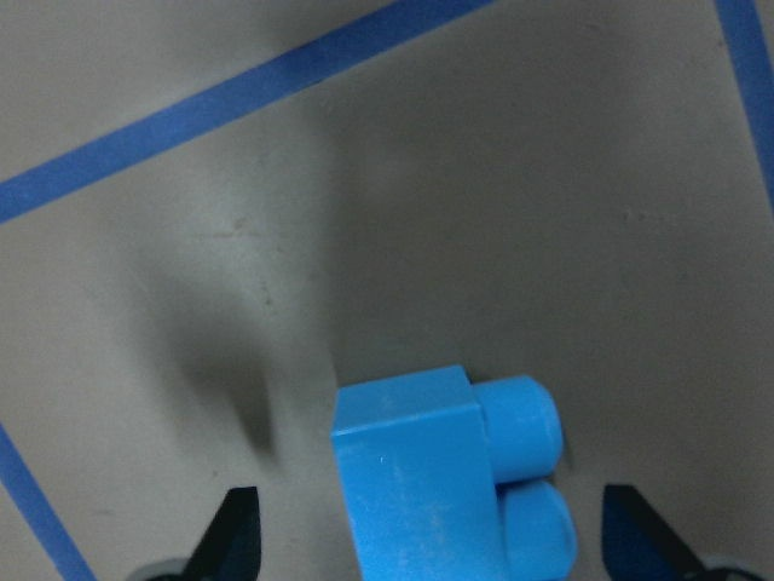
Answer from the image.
<question>Is the separation between the block and the tool tip below 1 cm? True or false?</question>
<answer>False.</answer>
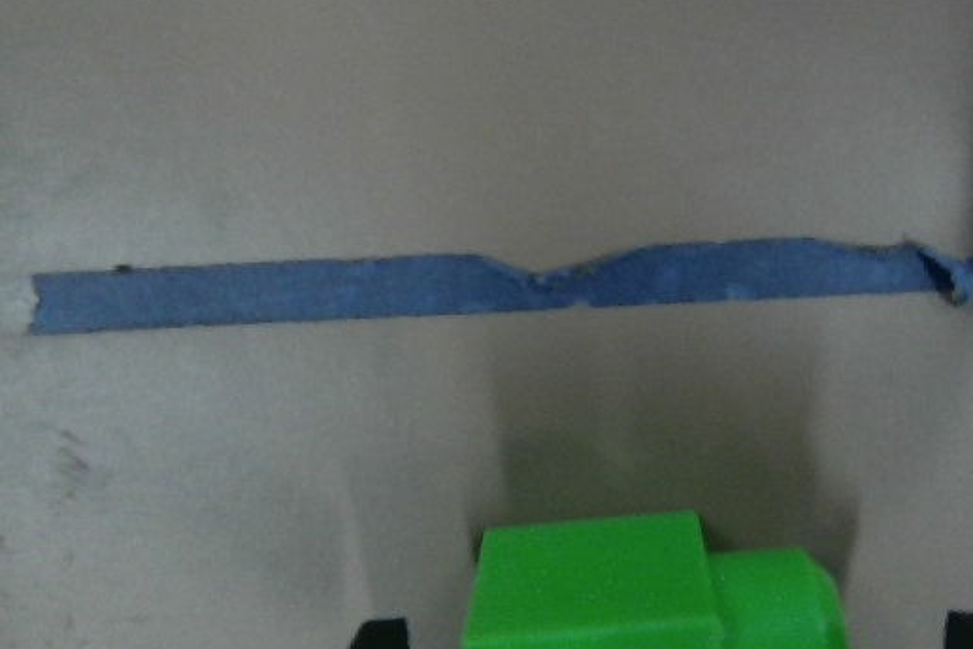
<question>Is the separation between the green block at (630,642) and the tool tip below 5.9 cm? True or false?</question>
<answer>True.</answer>
